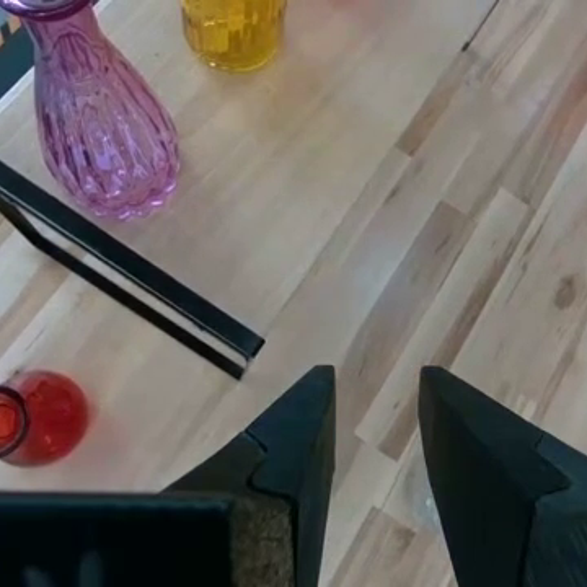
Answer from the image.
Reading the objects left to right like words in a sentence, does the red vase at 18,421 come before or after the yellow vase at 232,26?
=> Before.
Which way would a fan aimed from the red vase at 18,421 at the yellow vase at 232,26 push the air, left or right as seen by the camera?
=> Right.
